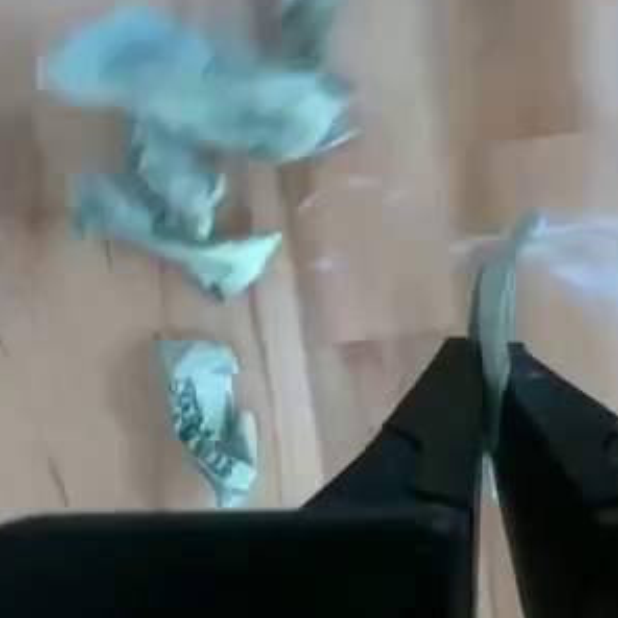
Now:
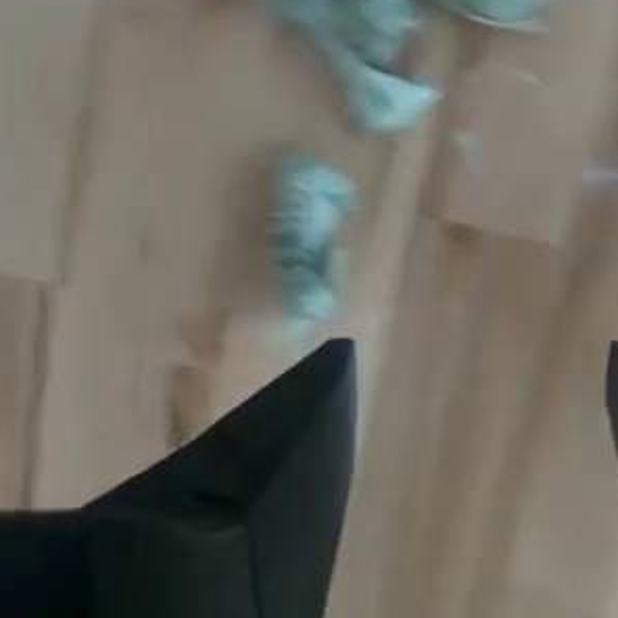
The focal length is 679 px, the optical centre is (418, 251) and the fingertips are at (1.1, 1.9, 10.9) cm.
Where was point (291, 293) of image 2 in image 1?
[210, 476]
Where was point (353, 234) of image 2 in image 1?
[250, 396]
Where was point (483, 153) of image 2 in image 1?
[348, 269]
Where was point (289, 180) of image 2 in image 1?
[170, 370]
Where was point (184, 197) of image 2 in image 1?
[75, 422]
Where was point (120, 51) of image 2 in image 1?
out of view
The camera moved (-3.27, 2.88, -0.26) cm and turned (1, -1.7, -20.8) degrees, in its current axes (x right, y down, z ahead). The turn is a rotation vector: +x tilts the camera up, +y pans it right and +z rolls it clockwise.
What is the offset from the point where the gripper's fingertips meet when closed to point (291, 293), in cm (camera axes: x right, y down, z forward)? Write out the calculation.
In image 1: (210, 476)
Lens distortion: small
Without the rotation = (210, 476) rotated by (-1, 1.7, 20.8) degrees = (163, 402)
Parallax in x = 163 - 291 = -128 px
Pixels from centre = 163 - 418 = -255 px
Depth = (focal length * move right - pixels from centre * move ahead) / parallax = (679 * (-3.27) - (-255) * (-0.26)) / (-128) = (-2220.33 - 66.3) / (-128) = -2286.63 / (-128) = 17.9 cm
Right of the camera = (x - centre x) * depth / focal length = (291 - 418) * 17.9 / 679 = -3.3 cm
Down from the camera = (y - centre y) * depth / focal length = (293 - 251) * 17.9 / 679 = 1.1 cm
From the fingertips = (right, down, depth) - fingertips = (-3.3, 1.1, 17.9) - (1.1, 1.9, 10.9) = (-4.4, -0.8, 7.0) cm
Between the fingers? no
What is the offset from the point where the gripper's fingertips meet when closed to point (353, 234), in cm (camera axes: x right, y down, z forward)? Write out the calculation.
In image 1: (250, 396)
Lens distortion: small
Without the rotation = (250, 396) rotated by (-1, 1.7, 20.8) degrees = (228, 342)
Parallax in x = 228 - 353 = -125 px
Pixels from centre = 228 - 418 = -190 px
Depth = (focal length * move right - pixels from centre * move ahead) / parallax = (679 * (-3.27) - (-190) * (-0.26)) / (-125) = (-2220.33 - 49.4) / (-125) = -2269.73 / (-125) = 18.2 cm
Right of the camera = (x - centre x) * depth / focal length = (353 - 418) * 18.2 / 679 = -1.7 cm
Down from the camera = (y - centre y) * depth / focal length = (234 - 251) * 18.2 / 679 = -0.5 cm
From the fingertips = (right, down, depth) - fingertips = (-1.7, -0.5, 18.2) - (1.1, 1.9, 10.9) = (-2.8, -2.4, 7.3) cm
Between the fingers? no
